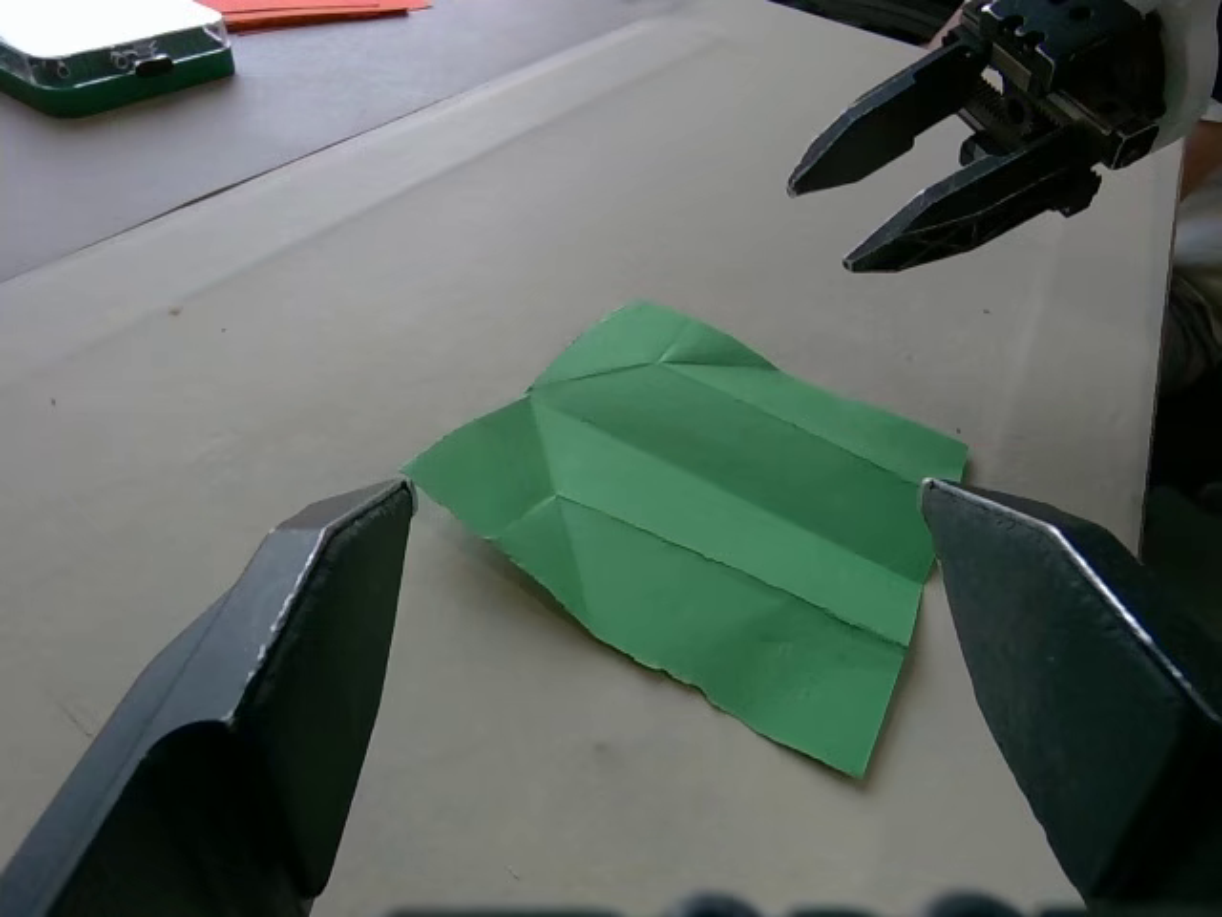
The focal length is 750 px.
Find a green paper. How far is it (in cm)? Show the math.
Location: (715, 511)
Opposite edges: (487, 414), (915, 613)
Span in pixels = sqrt((915 - 487)^2 + (613 - 414)^2) = 472 px
Real span ≈ 14.2 cm
Distance = focal length * real span / span in pixels = 750 * 14.2 / 472 = 22.6 cm
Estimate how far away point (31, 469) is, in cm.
21.0
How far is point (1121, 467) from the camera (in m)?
0.263
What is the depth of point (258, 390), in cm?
24.1
